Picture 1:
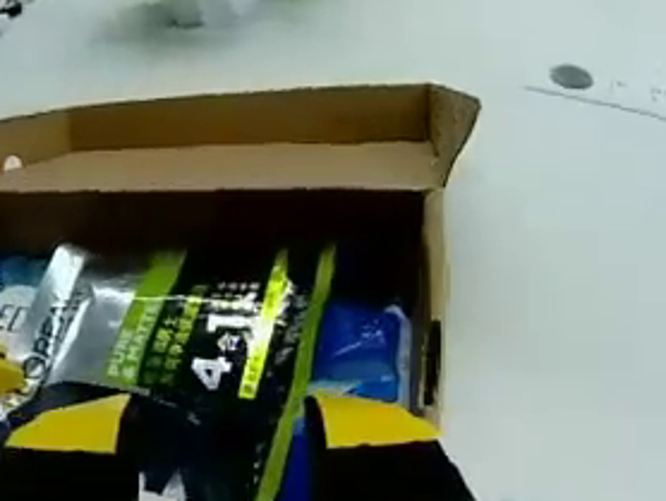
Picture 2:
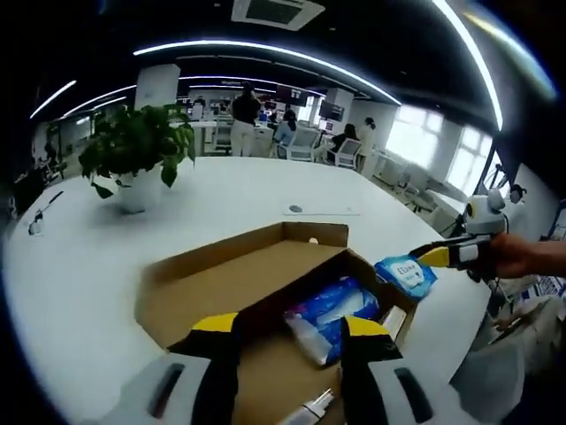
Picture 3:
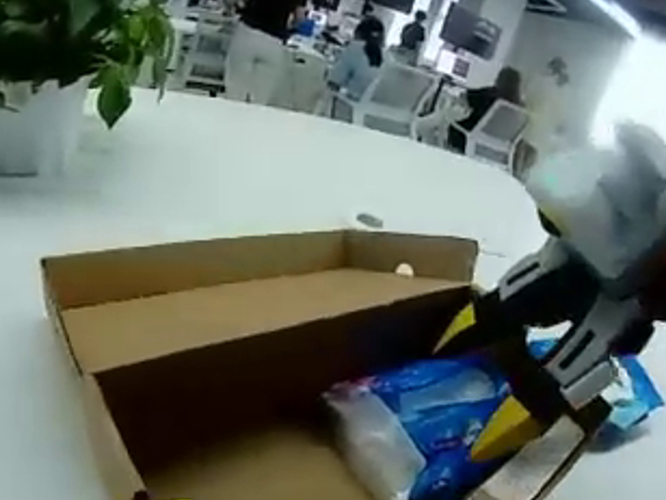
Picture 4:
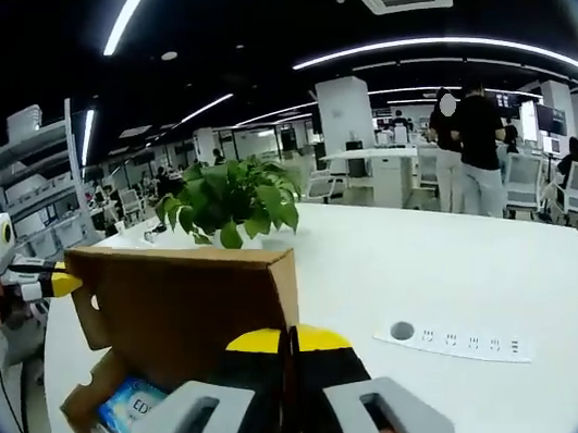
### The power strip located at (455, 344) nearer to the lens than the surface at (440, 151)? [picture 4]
yes

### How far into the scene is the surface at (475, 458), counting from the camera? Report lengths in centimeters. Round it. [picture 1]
21

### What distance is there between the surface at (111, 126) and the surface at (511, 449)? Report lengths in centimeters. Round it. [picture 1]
36

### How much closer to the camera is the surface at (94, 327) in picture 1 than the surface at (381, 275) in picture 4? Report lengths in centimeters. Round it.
24

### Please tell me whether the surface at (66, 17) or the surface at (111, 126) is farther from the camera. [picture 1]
surface at (66, 17)

